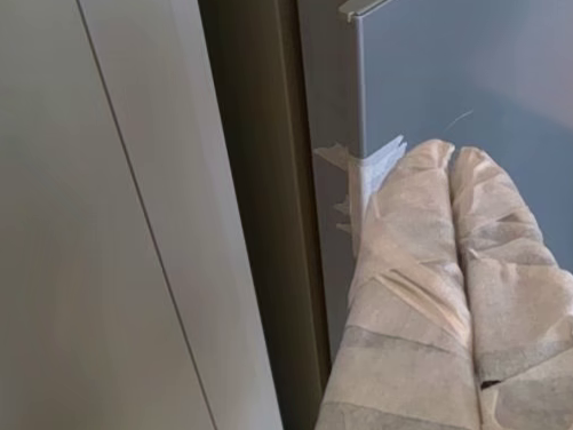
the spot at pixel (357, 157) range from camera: 453 mm
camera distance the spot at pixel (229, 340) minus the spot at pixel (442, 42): 136 mm
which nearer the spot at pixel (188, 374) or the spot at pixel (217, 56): The spot at pixel (217, 56)
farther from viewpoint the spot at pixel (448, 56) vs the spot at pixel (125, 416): The spot at pixel (125, 416)
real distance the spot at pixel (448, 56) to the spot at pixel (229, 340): 274 mm
